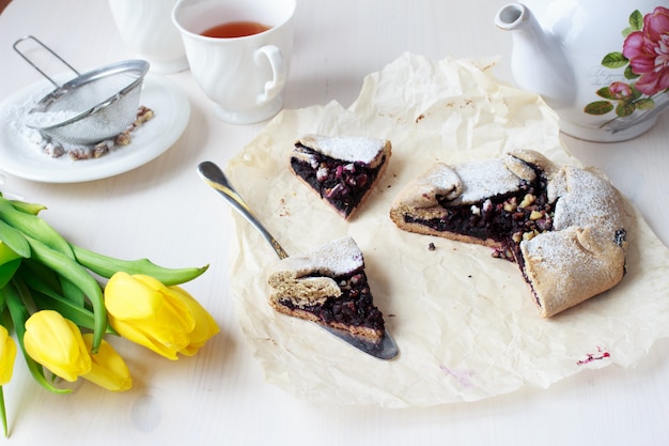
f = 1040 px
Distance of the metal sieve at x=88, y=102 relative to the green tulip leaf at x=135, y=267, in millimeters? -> 285
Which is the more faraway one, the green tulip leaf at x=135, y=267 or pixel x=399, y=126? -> pixel x=399, y=126
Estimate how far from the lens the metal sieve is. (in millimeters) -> 1013
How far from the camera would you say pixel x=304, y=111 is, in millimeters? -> 1009
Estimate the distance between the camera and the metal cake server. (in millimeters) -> 899
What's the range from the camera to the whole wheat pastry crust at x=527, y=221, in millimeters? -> 892
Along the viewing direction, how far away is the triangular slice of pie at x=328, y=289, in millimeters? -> 832
